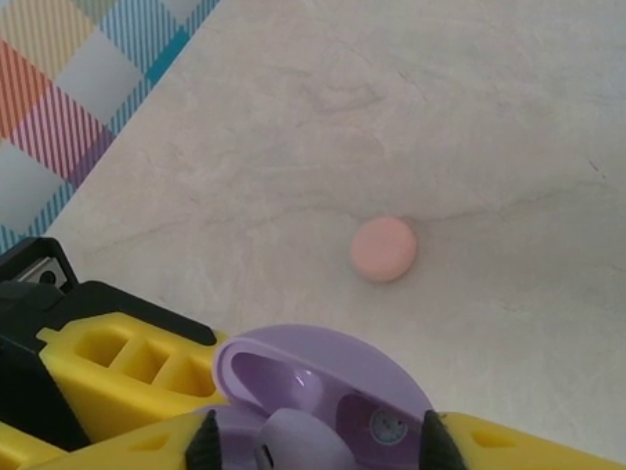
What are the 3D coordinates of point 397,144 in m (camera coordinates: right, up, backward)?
(0.070, 0.075, -0.454)

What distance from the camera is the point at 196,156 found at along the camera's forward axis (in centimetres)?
56.8

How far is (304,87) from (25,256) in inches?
16.69

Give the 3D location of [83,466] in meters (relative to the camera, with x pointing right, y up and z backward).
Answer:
(-0.030, -0.030, -0.070)

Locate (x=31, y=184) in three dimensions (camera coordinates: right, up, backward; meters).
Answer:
(-0.346, 0.062, -0.662)

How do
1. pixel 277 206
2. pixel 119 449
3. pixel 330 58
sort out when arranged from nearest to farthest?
pixel 119 449 → pixel 277 206 → pixel 330 58

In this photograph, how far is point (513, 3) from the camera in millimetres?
471

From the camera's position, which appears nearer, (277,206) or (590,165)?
(590,165)

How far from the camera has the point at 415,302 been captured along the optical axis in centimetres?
37.9

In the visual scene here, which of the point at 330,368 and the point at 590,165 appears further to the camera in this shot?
the point at 590,165

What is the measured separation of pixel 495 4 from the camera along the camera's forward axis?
479 millimetres

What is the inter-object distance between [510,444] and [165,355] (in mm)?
78

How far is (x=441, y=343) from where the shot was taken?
0.357 m

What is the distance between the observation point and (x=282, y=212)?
476 millimetres

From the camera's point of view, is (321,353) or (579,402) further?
(579,402)

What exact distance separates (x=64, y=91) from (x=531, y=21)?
527 millimetres

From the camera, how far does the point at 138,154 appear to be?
619 mm

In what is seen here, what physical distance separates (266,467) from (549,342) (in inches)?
10.99

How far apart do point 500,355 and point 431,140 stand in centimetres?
18.4

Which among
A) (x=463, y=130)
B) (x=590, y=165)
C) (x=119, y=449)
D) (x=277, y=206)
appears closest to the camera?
(x=119, y=449)

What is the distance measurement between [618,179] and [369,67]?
0.248 m

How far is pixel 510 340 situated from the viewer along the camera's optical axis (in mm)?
337

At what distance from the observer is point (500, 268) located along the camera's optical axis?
0.362 meters
